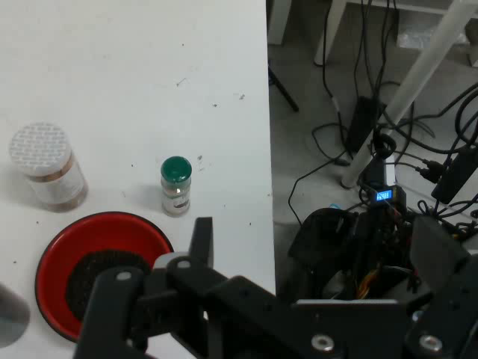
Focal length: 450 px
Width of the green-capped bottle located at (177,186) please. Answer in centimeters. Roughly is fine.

3 centimeters

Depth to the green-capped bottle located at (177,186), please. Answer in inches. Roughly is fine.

21 inches

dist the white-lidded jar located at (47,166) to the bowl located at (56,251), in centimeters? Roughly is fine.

10 centimeters

